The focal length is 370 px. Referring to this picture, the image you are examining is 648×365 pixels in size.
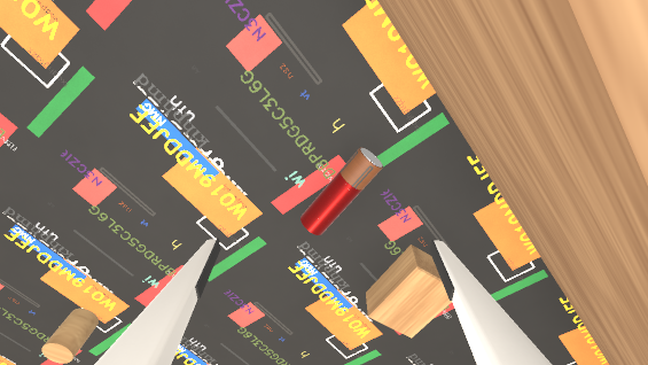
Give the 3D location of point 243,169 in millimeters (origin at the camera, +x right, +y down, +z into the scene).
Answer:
(-59, -10, 268)

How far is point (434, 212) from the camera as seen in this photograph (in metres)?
0.280

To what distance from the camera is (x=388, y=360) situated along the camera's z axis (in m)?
0.359

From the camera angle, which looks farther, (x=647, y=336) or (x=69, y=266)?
(x=69, y=266)

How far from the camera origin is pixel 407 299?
0.925 feet

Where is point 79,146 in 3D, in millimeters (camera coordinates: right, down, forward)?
(-176, -26, 264)

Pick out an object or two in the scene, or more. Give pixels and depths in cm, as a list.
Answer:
- battery [341, 191]: 25.1 cm
- cylinder [70, 336]: 31.4 cm
- block [407, 293]: 27.9 cm

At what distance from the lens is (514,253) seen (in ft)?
0.967

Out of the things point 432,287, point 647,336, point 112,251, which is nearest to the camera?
point 647,336

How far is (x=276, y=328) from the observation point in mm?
343

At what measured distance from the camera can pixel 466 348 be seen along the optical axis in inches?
13.68

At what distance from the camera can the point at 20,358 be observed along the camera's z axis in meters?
0.375

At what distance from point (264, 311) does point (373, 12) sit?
0.261 meters

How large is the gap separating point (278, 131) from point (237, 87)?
0.039m

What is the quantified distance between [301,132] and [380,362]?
0.249 meters

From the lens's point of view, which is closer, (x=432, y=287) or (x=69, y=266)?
(x=432, y=287)

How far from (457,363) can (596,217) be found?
0.344 metres

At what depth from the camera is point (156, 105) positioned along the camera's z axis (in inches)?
9.77
